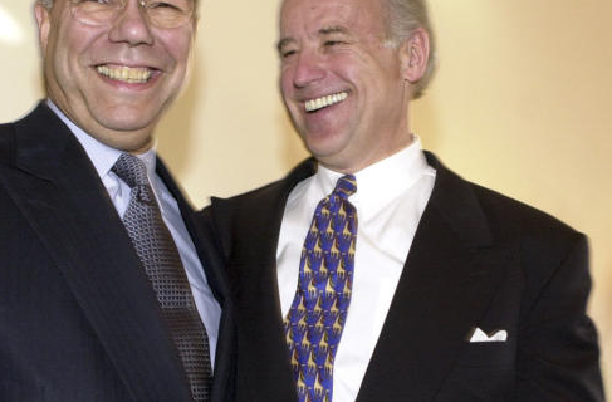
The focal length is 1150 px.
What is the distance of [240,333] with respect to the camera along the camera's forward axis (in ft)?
7.09

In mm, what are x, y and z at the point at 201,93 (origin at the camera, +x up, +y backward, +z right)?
(333, -3579, -324)

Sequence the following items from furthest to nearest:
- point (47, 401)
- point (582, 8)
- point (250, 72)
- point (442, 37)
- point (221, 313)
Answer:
point (582, 8) > point (442, 37) > point (250, 72) > point (221, 313) > point (47, 401)

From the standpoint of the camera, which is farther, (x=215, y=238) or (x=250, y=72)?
(x=250, y=72)

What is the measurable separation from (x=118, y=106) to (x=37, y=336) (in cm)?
55

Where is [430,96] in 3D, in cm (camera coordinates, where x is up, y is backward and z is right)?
(40, -449, 47)

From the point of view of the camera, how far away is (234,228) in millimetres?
2457

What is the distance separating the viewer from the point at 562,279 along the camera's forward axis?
2.28m

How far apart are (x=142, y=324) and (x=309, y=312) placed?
26.5 inches

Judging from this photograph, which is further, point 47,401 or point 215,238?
point 215,238

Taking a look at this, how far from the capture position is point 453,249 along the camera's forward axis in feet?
7.46

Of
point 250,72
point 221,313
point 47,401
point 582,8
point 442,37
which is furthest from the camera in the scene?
point 582,8

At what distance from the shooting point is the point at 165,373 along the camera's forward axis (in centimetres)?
157

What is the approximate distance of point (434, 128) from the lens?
14.6ft

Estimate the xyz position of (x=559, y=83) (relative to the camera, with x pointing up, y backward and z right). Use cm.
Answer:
(52, -524, 112)

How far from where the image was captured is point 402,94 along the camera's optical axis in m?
2.60

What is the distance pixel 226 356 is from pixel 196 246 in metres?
0.28

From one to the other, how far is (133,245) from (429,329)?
2.21 feet

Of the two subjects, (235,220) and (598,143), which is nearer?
(235,220)

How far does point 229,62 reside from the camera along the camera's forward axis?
145 inches

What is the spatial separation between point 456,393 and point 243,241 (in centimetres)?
56

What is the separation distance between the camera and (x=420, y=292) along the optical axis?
220 cm

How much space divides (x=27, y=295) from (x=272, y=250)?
2.80 ft
